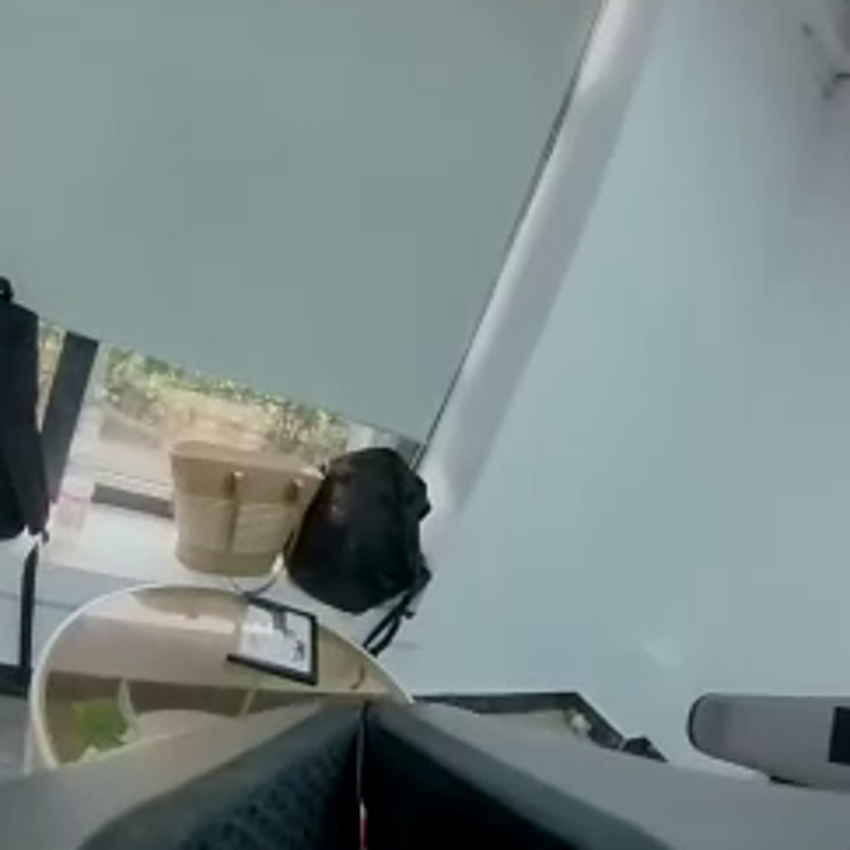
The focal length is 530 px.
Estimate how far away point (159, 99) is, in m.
0.991
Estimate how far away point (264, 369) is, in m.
1.298
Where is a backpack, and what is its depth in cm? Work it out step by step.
Position in the image: (355, 550)
Edges: (335, 606), (407, 462)
Span in pixels = √((407 − 335)² + (606 − 462)²) = 161 px
Real span ≈ 39.9 cm
Distance = focal length × real span ÷ span in pixels = 530 × 39.9 ÷ 161 = 131.3 cm
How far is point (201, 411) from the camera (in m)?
1.398
